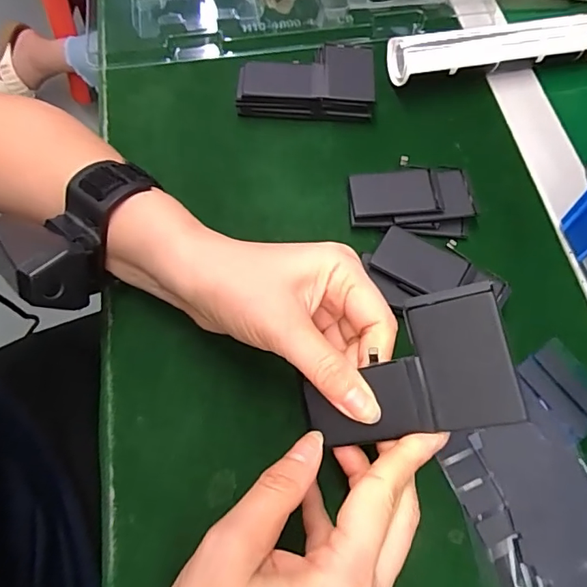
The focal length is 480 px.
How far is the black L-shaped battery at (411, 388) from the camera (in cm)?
21.4
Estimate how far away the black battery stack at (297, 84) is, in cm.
35.7
